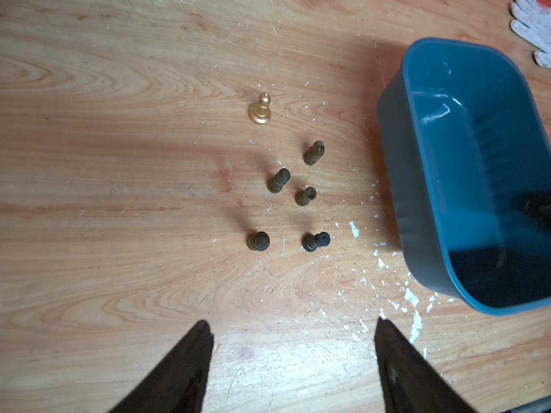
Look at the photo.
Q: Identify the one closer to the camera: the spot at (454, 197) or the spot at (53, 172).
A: spot at (53, 172)
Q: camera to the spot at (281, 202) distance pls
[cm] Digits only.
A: 26.6
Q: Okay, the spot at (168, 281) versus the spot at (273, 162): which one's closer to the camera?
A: spot at (168, 281)
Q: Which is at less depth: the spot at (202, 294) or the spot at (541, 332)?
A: spot at (202, 294)
